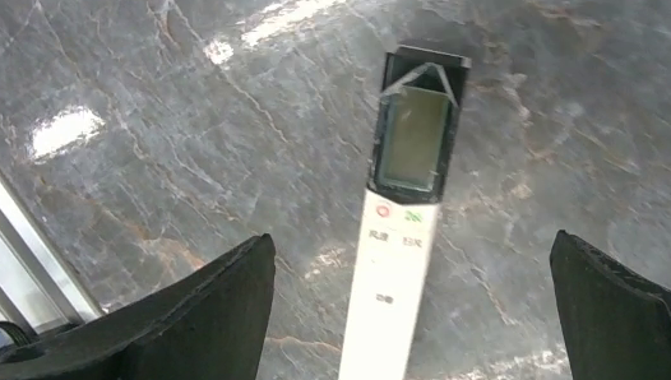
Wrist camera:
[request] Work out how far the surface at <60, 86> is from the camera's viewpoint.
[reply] 251 mm
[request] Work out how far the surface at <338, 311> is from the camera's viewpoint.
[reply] 262 mm
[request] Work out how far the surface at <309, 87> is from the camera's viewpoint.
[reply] 224 mm
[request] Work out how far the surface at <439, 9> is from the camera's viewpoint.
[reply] 199 mm
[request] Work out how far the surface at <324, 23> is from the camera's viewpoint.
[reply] 212 mm
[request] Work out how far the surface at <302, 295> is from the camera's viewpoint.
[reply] 264 mm
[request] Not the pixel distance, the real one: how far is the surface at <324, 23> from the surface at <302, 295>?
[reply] 125 mm
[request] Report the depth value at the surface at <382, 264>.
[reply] 217 mm
